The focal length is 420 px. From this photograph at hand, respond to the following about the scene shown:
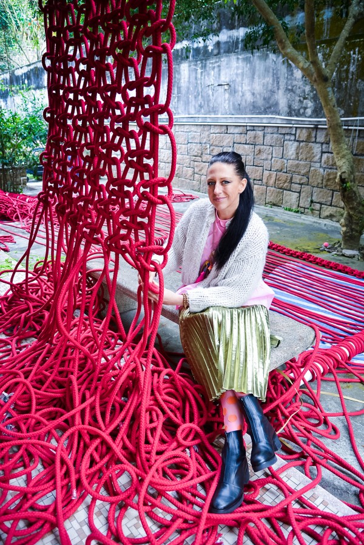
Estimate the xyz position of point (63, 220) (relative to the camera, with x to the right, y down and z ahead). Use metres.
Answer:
(-0.49, -0.22, 1.74)

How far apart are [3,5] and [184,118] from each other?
308 inches

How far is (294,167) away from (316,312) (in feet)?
10.8

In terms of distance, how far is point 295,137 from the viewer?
5489 millimetres

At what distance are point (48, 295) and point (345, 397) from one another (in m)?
1.71

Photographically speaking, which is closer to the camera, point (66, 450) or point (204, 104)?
point (66, 450)

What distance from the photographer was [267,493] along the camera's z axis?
1.34 metres

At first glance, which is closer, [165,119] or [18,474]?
[18,474]

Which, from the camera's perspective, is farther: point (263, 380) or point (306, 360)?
point (306, 360)

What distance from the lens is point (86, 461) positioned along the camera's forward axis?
1.32m

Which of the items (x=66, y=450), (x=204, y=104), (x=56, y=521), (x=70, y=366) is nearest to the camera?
(x=56, y=521)

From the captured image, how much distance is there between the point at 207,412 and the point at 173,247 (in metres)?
0.72

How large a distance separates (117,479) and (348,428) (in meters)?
0.98

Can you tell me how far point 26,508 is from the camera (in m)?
1.19

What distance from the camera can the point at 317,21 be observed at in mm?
5029

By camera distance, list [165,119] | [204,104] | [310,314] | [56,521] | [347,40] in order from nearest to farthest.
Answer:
[56,521] → [310,314] → [347,40] → [204,104] → [165,119]

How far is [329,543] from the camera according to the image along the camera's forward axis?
1175 millimetres

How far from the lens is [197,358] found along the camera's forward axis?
156cm

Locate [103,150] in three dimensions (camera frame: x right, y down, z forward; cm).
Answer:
(-28, -44, 151)

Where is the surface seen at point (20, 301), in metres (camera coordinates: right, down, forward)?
(-0.96, 0.17, 2.50)

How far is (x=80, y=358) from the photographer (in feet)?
6.00

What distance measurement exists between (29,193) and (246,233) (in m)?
6.23

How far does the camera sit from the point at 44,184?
1.94 metres
